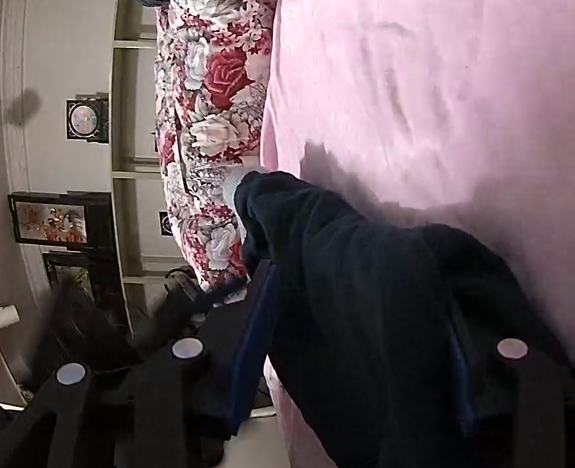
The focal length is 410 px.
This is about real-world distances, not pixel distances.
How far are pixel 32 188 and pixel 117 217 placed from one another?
711mm

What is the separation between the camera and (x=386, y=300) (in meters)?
0.124

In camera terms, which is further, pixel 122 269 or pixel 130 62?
pixel 122 269

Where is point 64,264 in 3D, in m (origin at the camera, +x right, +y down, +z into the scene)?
(-1.590, 0.271, 2.563)

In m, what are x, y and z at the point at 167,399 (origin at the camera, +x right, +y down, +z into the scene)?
(-0.024, 0.033, 0.073)

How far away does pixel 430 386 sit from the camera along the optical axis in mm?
104

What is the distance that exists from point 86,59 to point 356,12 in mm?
2435

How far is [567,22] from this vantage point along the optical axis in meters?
0.069

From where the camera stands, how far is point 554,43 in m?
0.075

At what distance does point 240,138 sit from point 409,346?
0.436m

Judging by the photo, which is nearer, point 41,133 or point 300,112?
point 300,112

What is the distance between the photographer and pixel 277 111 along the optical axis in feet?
1.394

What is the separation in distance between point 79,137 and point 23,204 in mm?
659

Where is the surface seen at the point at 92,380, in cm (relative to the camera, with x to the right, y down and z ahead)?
(-4.5, 3.4, 8.0)

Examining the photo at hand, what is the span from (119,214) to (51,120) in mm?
761

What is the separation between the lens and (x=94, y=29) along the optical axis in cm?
199.1

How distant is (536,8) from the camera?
7.8 centimetres

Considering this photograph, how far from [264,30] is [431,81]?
1.240ft

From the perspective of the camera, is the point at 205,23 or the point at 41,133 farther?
the point at 41,133

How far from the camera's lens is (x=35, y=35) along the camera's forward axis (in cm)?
194.8

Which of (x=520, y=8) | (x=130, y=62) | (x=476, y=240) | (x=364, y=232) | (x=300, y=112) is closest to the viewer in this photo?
(x=520, y=8)

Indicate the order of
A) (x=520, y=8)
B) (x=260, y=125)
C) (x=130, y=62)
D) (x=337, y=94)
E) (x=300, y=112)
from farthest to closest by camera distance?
(x=130, y=62) → (x=260, y=125) → (x=300, y=112) → (x=337, y=94) → (x=520, y=8)

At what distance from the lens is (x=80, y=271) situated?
2.594m
